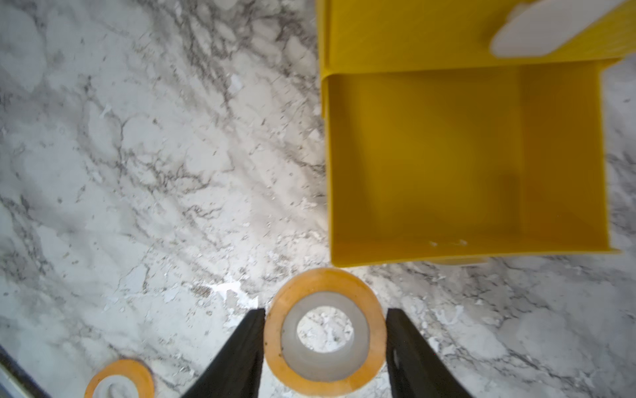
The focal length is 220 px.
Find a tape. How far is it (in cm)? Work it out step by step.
Location: (124, 375)
Edges: (92, 378), (152, 378)
Apparent size = 152 - 92 = 60 px
True size ≈ 5.0 cm
Distance = focal length · true size / apparent size = 220 · 5.0 / 60 = 18.3 cm
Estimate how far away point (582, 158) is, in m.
0.157
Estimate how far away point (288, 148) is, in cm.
20.6
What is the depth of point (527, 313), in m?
0.203
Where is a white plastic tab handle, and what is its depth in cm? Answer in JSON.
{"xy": [544, 24], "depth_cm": 9.1}
